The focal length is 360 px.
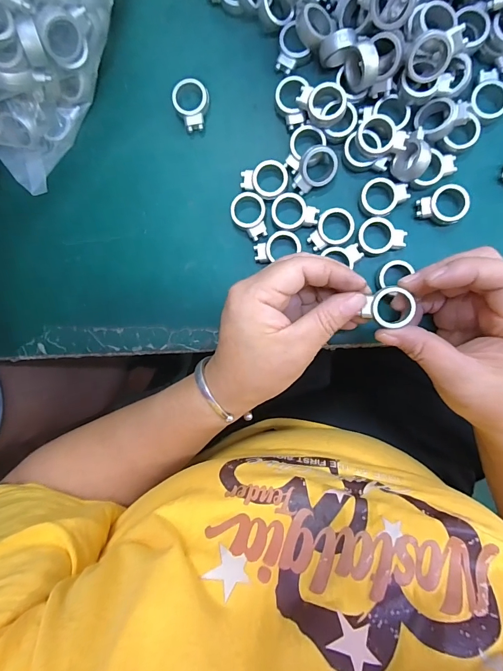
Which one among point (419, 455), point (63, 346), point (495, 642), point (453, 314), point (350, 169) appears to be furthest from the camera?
point (419, 455)

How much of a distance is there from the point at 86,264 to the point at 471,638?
323 millimetres

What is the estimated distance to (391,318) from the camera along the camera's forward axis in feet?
0.76

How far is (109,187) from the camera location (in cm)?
27.5

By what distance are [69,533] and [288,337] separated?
162mm

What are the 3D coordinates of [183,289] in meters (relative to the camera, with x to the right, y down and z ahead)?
(-0.052, -0.035, 0.275)

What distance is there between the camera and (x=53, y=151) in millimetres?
270

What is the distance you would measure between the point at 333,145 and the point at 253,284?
13.2 centimetres

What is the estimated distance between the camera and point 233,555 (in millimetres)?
176

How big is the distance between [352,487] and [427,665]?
8.2 centimetres

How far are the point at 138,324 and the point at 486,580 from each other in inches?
10.56

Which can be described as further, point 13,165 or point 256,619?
point 13,165

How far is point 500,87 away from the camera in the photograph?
0.24 metres

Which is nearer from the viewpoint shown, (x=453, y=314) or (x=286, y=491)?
(x=286, y=491)

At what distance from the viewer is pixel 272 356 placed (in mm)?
209

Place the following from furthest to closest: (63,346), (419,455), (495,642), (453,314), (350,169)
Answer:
1. (419,455)
2. (63,346)
3. (350,169)
4. (453,314)
5. (495,642)

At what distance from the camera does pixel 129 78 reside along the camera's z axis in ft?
0.88

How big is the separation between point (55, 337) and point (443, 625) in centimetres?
30.6

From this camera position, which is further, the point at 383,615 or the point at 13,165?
the point at 13,165

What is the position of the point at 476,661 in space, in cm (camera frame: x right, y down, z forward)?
(9.6, 13.9, 15.2)

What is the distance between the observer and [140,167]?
0.27m

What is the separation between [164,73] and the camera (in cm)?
26.5

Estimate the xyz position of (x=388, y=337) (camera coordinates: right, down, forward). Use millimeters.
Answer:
(86, 2, 223)
